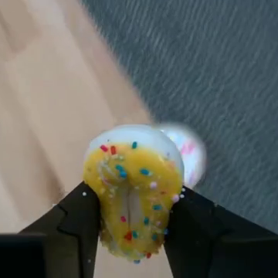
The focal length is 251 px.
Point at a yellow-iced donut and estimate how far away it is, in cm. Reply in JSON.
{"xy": [134, 191], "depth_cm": 7.8}
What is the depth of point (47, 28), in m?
0.214
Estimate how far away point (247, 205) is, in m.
0.173
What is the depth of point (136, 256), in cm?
9.0
